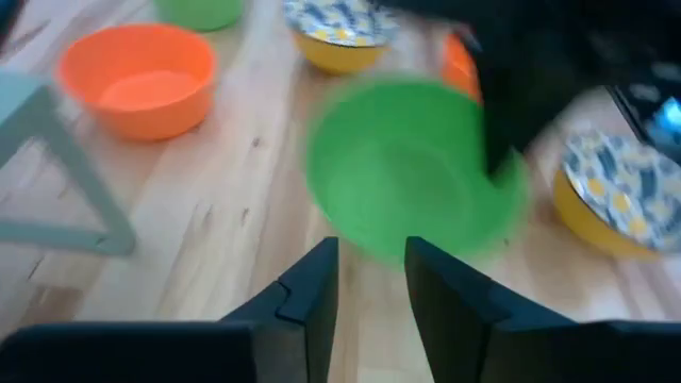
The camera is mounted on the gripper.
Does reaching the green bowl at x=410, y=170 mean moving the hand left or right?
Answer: right
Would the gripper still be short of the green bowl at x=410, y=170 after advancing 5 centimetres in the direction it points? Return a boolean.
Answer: true
